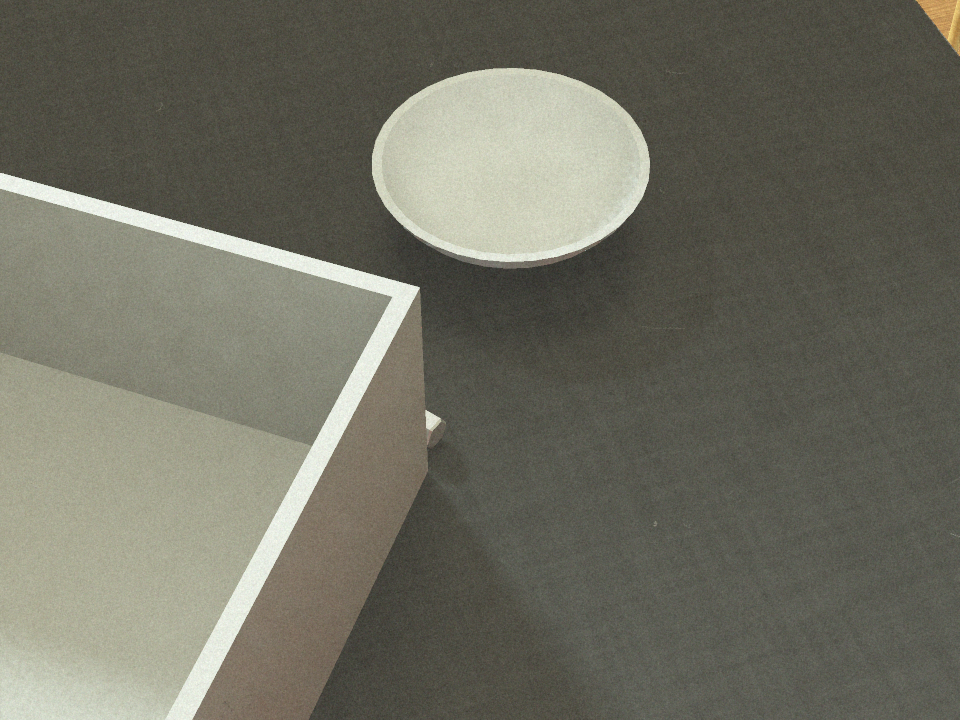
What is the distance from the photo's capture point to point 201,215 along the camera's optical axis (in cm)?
55.3

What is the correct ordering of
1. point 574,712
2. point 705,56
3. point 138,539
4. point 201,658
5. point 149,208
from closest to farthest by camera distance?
point 201,658 < point 574,712 < point 138,539 < point 149,208 < point 705,56

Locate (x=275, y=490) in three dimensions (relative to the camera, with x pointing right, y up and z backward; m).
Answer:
(-0.055, -0.035, -0.482)

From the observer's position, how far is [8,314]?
0.497 m

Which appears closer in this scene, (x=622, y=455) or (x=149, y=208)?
(x=622, y=455)

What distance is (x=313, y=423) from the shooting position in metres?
0.483

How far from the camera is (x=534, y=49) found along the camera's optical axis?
1.977ft

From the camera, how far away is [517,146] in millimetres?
566

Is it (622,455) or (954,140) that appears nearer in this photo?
(622,455)

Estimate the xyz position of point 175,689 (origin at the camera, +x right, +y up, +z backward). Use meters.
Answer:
(-0.076, -0.082, -0.443)

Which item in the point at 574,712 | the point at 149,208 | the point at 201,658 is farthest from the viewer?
the point at 149,208

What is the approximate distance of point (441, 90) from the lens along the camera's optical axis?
1.840ft

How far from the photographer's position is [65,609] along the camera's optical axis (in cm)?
45.8

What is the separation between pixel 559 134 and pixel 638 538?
15.1 cm

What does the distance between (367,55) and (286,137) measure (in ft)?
0.155

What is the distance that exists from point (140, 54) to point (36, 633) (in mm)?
228

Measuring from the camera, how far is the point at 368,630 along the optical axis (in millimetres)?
457

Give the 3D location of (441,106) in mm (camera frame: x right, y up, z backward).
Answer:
(-12, 80, -562)

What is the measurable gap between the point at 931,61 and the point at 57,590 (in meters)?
0.336

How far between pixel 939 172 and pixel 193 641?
0.913ft

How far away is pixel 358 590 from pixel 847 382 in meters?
0.156

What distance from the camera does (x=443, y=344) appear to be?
51.9 centimetres
